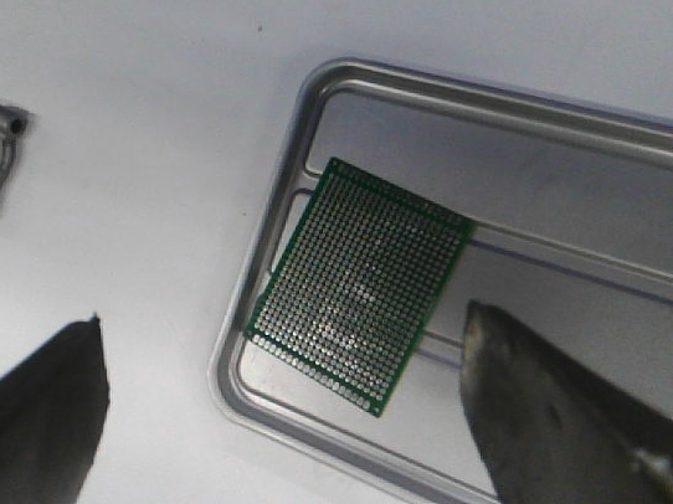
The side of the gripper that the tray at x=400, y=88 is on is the right.
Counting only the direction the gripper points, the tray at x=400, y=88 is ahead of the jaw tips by 12cm.
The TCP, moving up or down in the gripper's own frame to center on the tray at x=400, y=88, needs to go 3cm up.
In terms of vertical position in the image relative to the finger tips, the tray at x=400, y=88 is further up.
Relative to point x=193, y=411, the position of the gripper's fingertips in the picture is higher.
